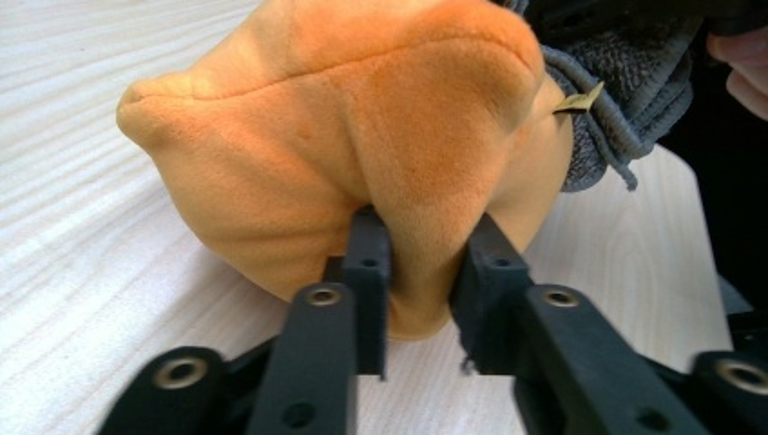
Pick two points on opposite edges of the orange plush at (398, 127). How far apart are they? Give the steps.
True size ≈ 9.3 cm
Endpoints: (218, 254), (533, 34)
Size in pixels = √((533 - 218)² + (254 - 34)²) = 384 px
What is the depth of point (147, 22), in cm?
24.5
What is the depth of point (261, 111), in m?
0.088
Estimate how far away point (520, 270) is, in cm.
7.4
